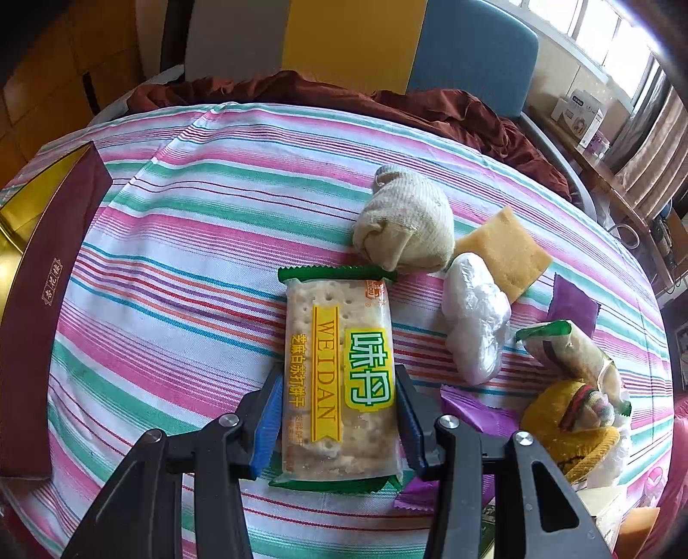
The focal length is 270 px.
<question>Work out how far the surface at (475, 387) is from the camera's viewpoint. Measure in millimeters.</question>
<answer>roughly 131 mm</answer>
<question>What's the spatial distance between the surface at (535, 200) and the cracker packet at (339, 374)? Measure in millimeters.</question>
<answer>roughly 314 mm</answer>
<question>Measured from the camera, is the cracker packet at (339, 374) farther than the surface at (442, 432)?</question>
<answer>yes</answer>
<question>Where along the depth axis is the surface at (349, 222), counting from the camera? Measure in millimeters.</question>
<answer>roughly 171 mm</answer>
